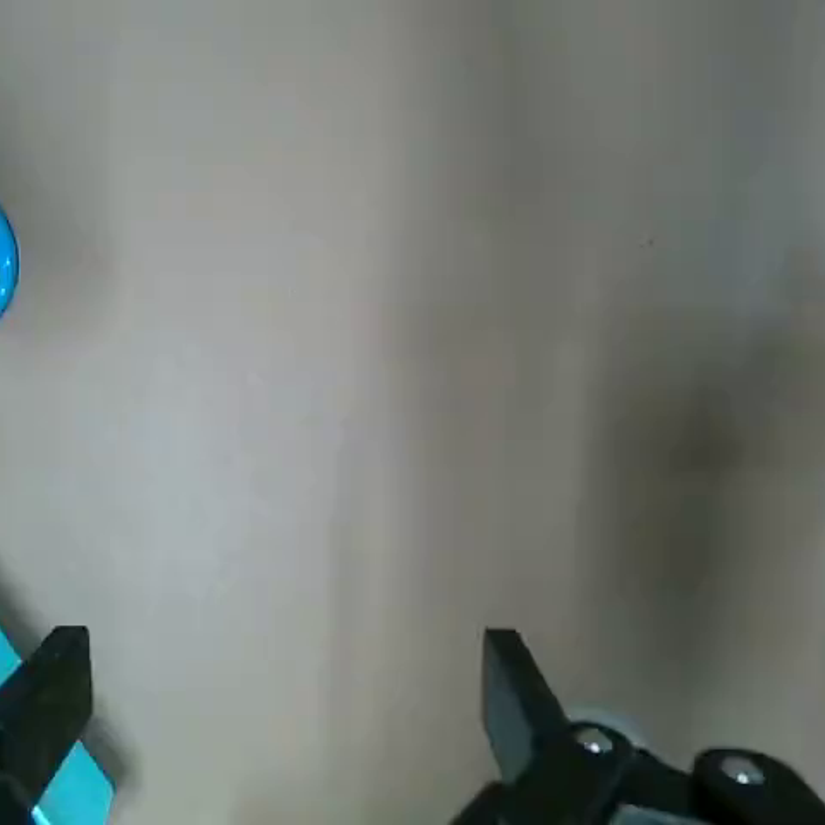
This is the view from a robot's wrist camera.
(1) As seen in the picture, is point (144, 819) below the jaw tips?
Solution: yes
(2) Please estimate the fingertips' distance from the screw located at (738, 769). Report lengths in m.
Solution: about 0.093 m
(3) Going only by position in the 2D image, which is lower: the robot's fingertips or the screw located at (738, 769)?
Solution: the screw located at (738, 769)
